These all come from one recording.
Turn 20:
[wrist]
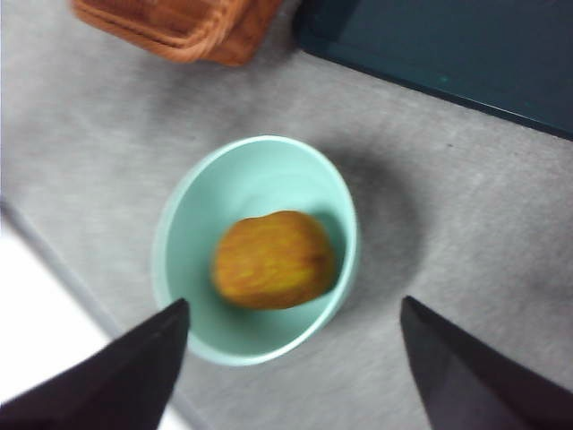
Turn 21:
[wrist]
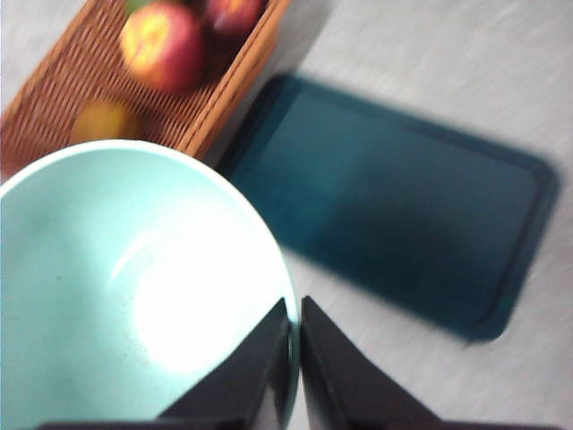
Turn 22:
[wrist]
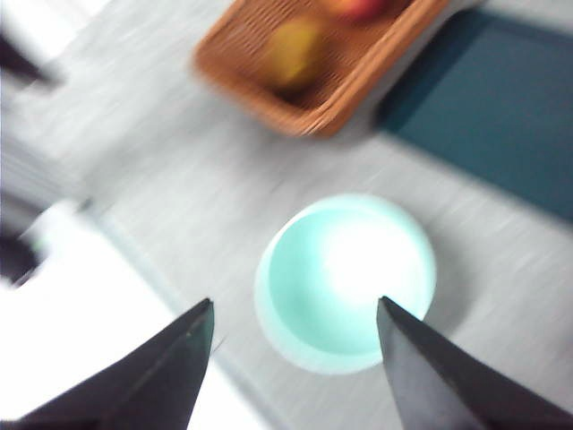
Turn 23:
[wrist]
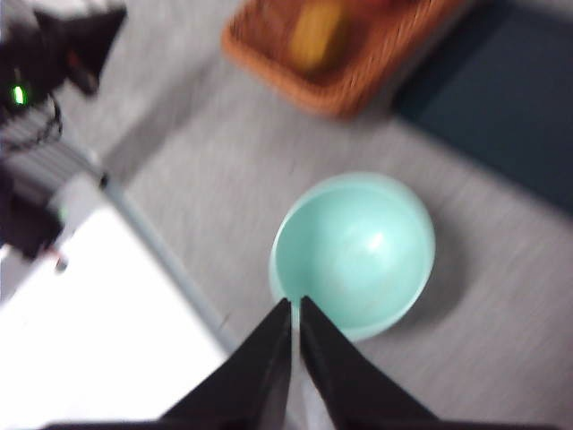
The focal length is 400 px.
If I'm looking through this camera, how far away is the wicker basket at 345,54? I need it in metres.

0.435

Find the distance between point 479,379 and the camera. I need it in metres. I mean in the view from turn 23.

0.282

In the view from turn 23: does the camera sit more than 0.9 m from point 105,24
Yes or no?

no

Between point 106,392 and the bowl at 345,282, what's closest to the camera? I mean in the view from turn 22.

point 106,392

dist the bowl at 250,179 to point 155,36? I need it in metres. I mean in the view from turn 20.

0.123

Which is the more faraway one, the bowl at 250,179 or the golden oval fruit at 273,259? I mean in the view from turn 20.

bowl

